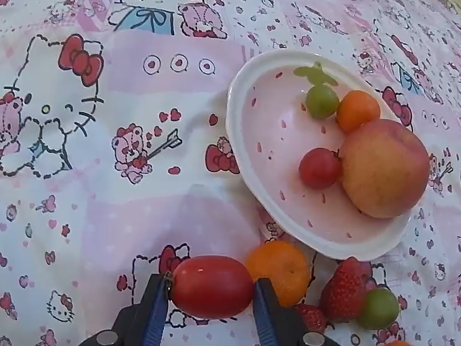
If a gripper carried one of them right in front of its camera, which would leave less of the scene visible, the red tomato near x=211, y=286 or the red apple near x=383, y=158?
(A) the red apple
(B) the red tomato
A
If the arm was aimed at the red tomato near x=211, y=286 but stopped at the red apple, on which side of its target did it miss, right or left?
(A) right
(B) left
A
Using only one horizontal arrow key, which one, left or right, walks a crosshair from the red apple onto the red tomato near x=211, y=286?
(A) left
(B) right
A
Should the robot plan a wider path for the red apple than for the red tomato near x=211, y=286?
(A) no
(B) yes
B
